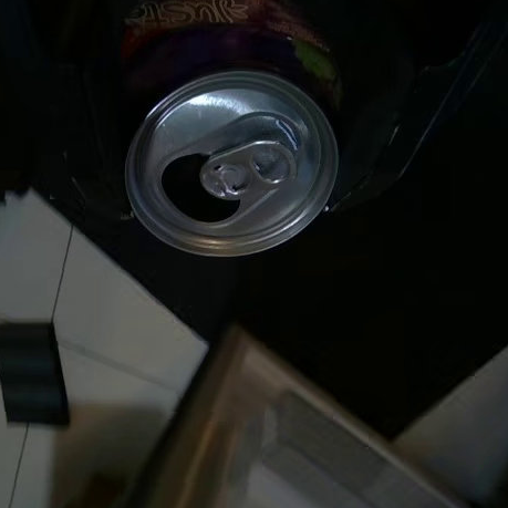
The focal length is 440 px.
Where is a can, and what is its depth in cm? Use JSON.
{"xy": [234, 85], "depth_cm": 7.0}
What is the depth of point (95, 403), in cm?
82.8
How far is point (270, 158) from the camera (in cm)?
7.9
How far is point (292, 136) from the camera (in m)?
0.076
